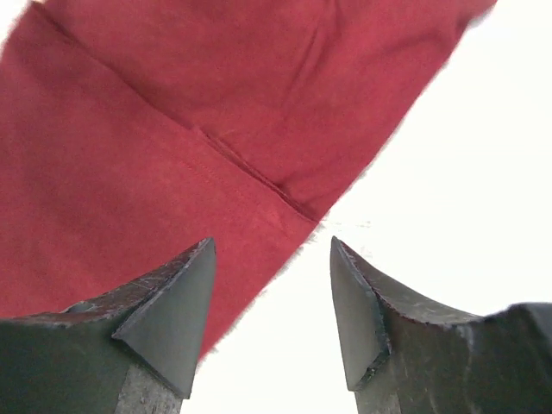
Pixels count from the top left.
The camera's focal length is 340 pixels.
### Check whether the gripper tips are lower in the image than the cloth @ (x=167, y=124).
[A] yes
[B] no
[A] yes

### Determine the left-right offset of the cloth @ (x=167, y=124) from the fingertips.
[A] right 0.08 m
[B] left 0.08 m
[B] left 0.08 m

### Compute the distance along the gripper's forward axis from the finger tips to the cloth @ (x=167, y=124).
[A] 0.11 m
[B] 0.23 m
[A] 0.11 m

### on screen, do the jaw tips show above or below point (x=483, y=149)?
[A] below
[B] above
[A] below

